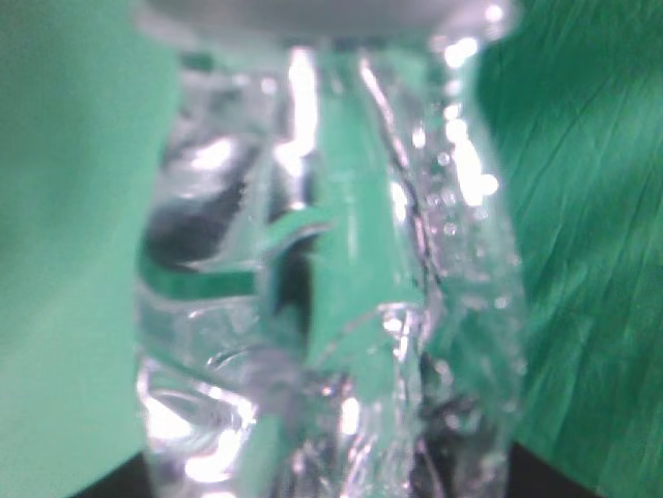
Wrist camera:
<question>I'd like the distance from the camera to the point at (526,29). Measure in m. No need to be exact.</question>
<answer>0.42 metres.</answer>
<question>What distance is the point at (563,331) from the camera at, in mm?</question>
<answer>365 millimetres.</answer>
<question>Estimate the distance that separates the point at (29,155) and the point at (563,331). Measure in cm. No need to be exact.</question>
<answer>34 centimetres.</answer>
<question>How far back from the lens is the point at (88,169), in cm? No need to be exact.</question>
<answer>18 centimetres.</answer>
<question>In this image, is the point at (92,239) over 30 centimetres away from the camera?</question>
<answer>No.</answer>
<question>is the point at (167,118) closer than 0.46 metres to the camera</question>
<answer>Yes.</answer>
